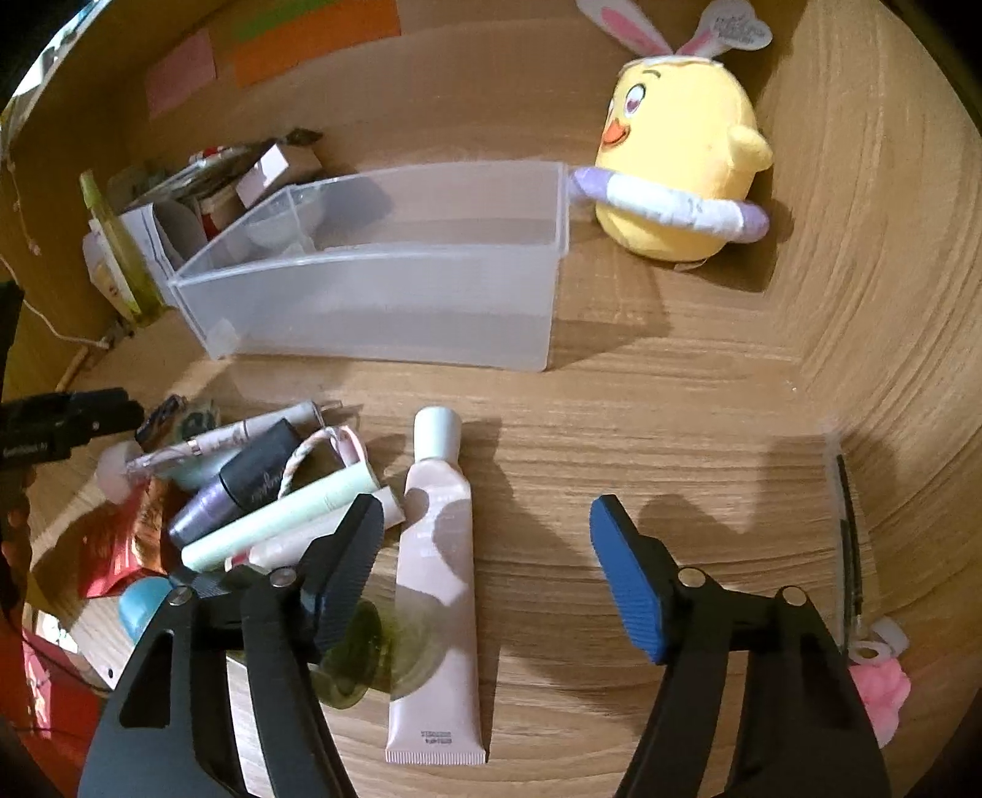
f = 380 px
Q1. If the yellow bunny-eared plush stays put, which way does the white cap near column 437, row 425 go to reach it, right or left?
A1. right

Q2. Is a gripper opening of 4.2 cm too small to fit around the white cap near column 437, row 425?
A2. No

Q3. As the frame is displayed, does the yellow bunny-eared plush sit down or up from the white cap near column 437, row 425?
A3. up

